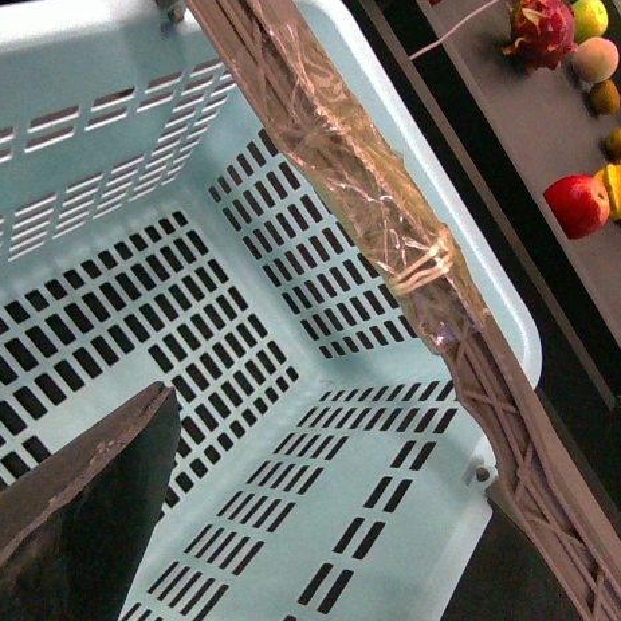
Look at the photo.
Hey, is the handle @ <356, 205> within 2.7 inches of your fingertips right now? yes
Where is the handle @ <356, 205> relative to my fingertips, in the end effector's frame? left by 0.3 inches, then up by 1.2 inches, then forward by 0.9 inches
